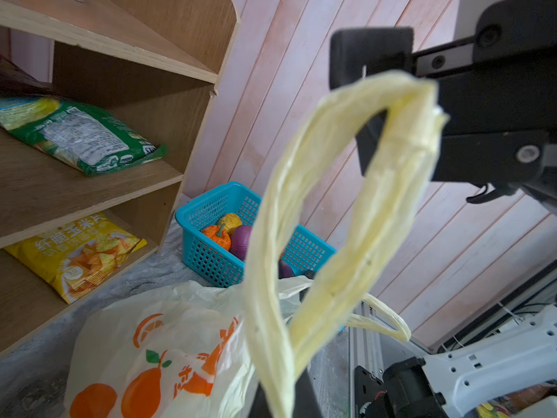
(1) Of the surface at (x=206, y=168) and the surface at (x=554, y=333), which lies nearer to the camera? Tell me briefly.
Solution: The surface at (x=554, y=333), I think.
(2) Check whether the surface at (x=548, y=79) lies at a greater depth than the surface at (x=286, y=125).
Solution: No
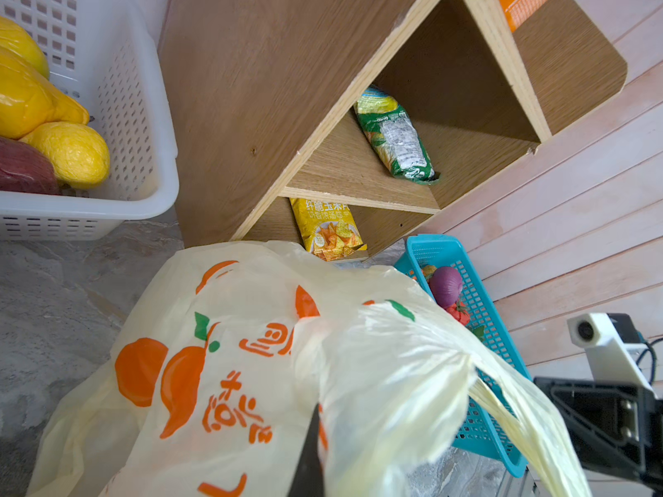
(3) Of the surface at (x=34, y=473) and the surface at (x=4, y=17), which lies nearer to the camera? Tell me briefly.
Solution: The surface at (x=34, y=473), I think.
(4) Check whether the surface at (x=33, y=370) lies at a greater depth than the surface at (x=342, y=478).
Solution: Yes
